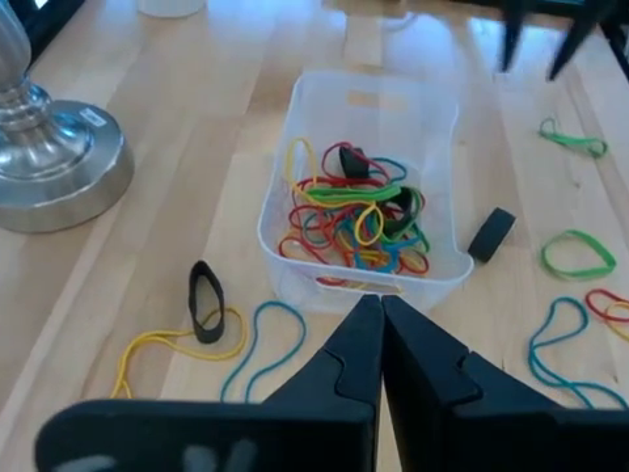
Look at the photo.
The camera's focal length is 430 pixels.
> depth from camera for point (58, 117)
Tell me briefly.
The distance between the lens and point (58, 117) is 0.35 meters.
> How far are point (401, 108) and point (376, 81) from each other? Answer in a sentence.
The actual distance between point (401, 108) and point (376, 81) is close to 0.04 meters.
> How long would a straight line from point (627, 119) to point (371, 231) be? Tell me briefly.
The distance of point (627, 119) from point (371, 231) is about 0.39 meters.
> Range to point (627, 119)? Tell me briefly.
Point (627, 119) lies at roughly 0.50 meters from the camera.
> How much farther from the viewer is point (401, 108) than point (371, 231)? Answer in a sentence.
The distance from the camera to point (401, 108) minus the distance to point (371, 231) comes out to 0.06 meters.
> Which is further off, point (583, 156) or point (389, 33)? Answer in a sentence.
Comparing point (583, 156) with point (389, 33), the object at greater depth is point (389, 33).
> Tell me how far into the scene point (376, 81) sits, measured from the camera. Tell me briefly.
The camera's distance to point (376, 81) comes out to 0.37 meters.
